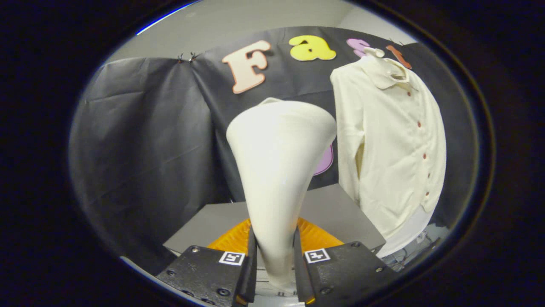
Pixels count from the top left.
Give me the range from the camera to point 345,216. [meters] 0.258
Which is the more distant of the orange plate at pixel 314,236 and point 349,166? point 349,166
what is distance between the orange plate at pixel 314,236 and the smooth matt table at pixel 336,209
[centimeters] 24.8
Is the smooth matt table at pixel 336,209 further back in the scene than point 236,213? no
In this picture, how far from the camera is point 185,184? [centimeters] 44.9
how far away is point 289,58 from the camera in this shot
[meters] 0.471
